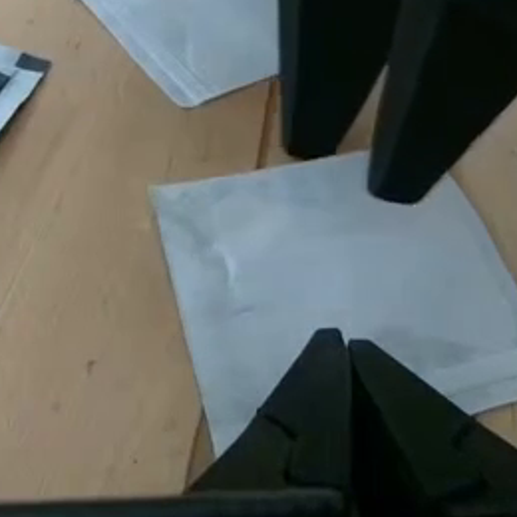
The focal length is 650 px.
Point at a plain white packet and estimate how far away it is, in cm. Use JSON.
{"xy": [299, 257], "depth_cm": 12.6}
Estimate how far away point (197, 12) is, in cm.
16.9
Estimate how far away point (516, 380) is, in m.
0.116
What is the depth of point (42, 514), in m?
0.035
